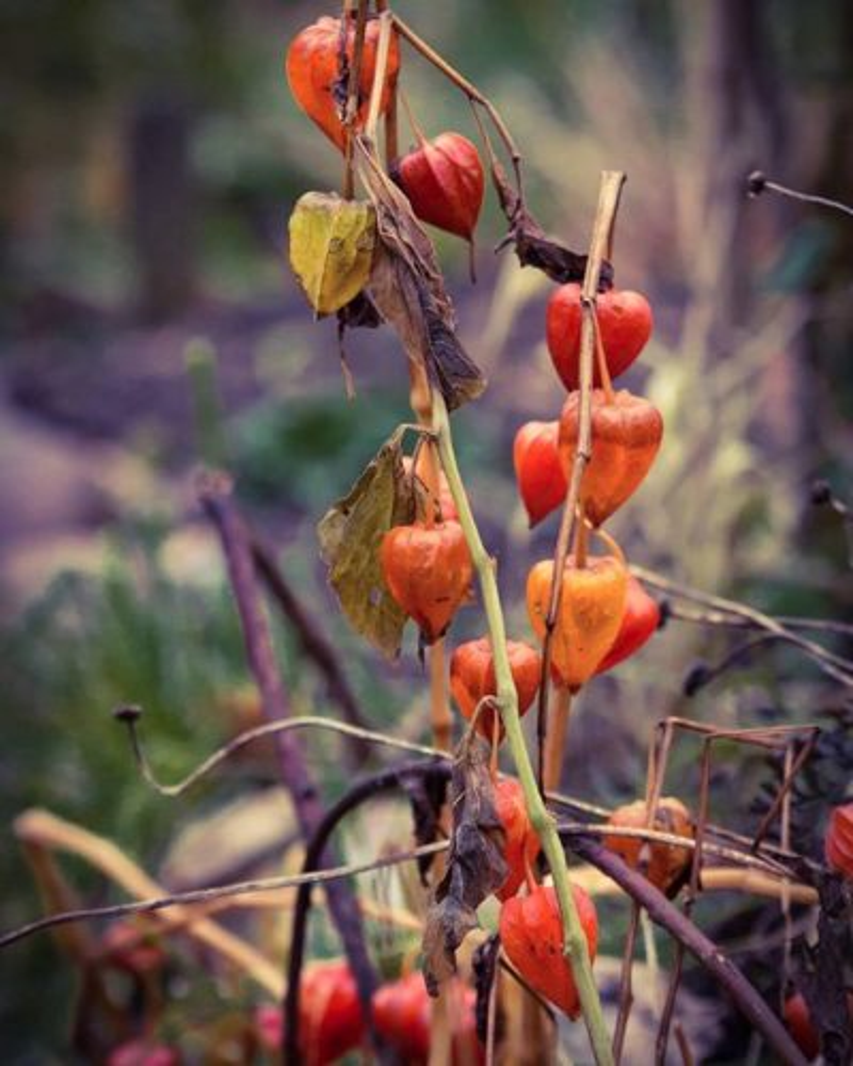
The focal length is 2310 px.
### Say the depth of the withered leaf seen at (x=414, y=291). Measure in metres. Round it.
about 0.83 m

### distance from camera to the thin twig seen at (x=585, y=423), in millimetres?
about 822 mm

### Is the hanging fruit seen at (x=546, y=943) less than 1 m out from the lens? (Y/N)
Y

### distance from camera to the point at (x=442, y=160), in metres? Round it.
about 0.87 m

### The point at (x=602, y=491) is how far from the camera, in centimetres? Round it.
about 86 cm

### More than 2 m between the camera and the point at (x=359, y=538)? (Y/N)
N

